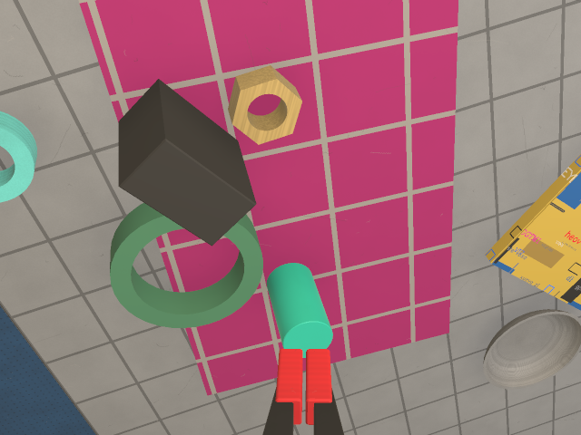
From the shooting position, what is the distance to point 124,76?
389 millimetres

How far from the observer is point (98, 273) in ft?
1.54

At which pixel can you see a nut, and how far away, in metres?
(271, 120), 0.414 metres

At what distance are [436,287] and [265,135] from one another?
0.733 feet

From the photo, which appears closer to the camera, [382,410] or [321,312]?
[321,312]

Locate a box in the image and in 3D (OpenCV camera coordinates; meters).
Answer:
[182,164], at (-0.055, -0.027, 0.344)

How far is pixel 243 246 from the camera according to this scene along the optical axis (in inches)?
17.67

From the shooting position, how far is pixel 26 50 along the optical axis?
0.37 meters

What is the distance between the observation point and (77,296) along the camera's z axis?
477mm

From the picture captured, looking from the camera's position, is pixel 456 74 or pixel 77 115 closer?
pixel 77 115

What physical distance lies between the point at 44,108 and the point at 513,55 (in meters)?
0.30

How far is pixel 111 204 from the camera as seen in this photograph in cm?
43.8

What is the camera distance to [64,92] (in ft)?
1.28

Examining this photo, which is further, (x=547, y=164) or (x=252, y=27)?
(x=547, y=164)

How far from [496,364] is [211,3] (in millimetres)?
425

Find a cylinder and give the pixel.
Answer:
(299, 308)

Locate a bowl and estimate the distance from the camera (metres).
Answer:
[533,348], 0.619 metres

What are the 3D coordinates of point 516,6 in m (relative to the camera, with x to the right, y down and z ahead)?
(0.144, -0.134, 0.415)

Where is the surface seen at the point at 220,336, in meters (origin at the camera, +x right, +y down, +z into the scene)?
(-0.056, 0.095, 0.527)

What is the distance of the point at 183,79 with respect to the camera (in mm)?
397

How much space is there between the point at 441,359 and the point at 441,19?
32.5 centimetres
